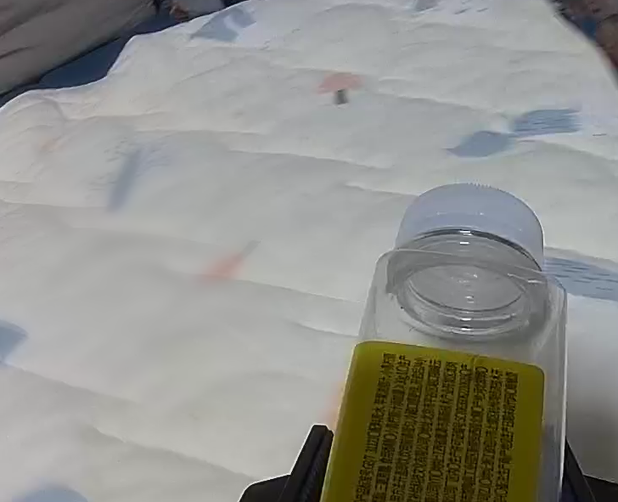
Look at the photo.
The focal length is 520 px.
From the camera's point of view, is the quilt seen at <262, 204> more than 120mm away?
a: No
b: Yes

b

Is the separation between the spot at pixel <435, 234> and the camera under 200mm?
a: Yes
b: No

a

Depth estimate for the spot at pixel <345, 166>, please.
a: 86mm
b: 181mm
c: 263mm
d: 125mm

c

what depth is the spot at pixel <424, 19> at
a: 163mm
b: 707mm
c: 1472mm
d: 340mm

d

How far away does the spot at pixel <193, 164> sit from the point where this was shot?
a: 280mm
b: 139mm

a

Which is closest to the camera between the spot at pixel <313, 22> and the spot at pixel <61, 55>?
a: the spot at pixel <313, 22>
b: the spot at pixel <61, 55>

a

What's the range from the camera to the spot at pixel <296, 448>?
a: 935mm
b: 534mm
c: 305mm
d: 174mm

d

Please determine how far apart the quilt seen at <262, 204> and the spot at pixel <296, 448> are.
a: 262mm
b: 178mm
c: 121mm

c

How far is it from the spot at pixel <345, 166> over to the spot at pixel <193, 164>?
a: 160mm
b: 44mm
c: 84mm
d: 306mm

c

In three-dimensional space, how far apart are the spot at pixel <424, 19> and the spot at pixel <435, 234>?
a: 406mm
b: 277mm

b

